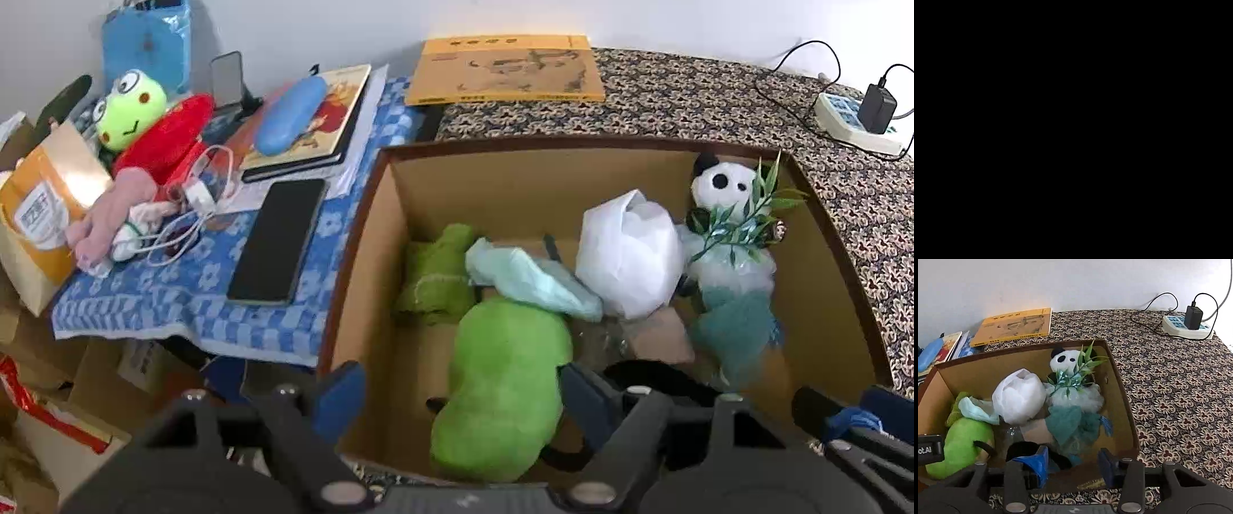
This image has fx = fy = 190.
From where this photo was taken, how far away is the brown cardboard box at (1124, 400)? It's about 22.8 centimeters away.
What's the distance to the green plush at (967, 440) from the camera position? 22.8 centimeters, roughly.
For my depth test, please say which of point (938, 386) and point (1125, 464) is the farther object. Farther: point (938, 386)
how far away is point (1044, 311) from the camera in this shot About 64.2 centimeters from the camera.
